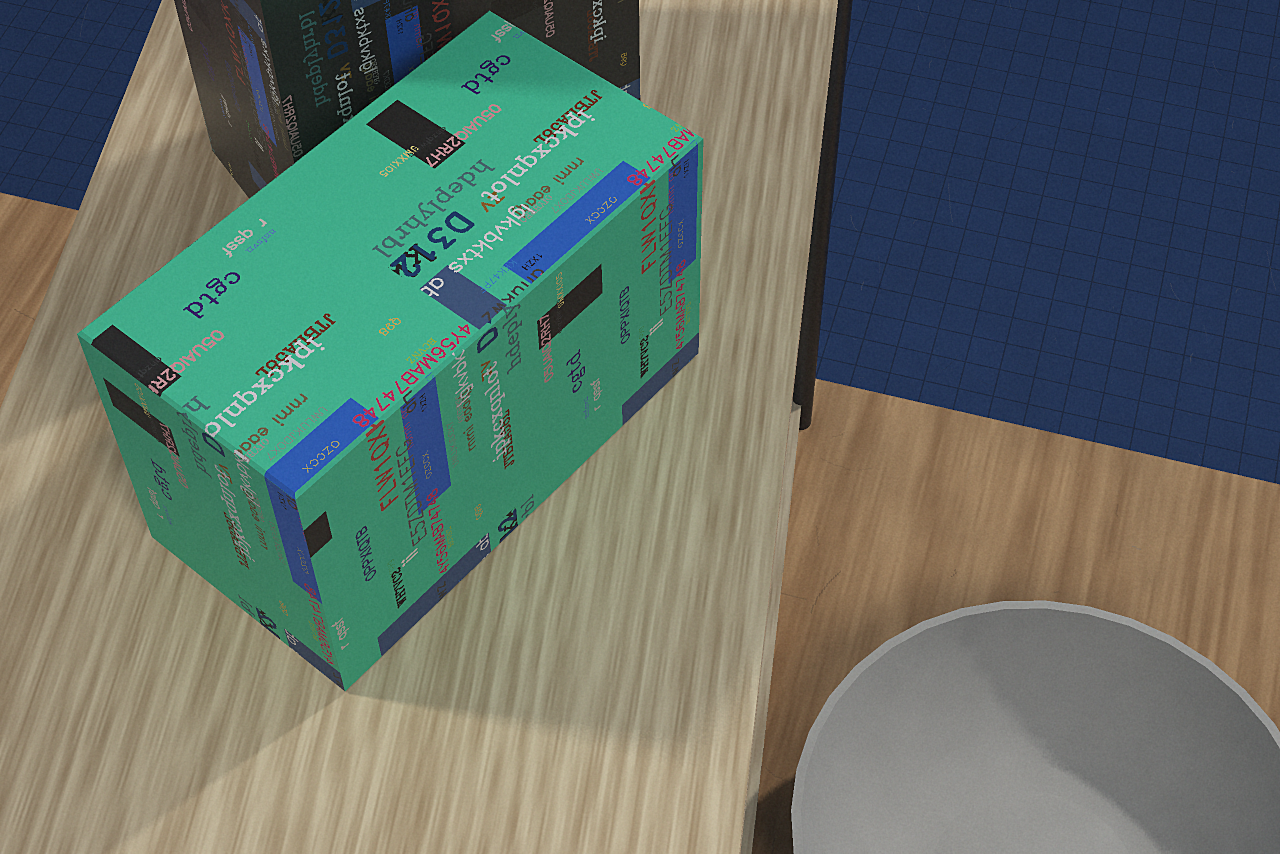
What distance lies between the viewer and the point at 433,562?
0.446 meters

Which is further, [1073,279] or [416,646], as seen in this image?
[1073,279]

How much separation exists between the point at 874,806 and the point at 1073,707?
0.249ft

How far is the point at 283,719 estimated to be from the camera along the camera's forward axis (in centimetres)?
44.3

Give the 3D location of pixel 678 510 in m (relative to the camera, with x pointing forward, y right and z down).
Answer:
(0.474, 0.009, 0.019)

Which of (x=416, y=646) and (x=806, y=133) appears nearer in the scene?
(x=416, y=646)

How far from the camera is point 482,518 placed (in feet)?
1.488

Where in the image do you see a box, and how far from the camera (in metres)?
[407, 340], 0.407 metres

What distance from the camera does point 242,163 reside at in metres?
0.518

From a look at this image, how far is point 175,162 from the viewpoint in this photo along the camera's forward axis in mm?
540

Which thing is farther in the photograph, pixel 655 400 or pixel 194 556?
pixel 655 400

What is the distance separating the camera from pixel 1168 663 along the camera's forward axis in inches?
26.07

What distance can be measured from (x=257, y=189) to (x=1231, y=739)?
0.353 m

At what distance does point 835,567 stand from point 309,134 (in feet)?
1.058

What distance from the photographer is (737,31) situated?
0.567 m

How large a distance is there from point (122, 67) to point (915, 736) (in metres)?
1.563

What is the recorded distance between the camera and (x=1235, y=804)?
2.135ft

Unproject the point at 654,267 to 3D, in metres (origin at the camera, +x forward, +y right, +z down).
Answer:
(0.454, 0.003, -0.035)
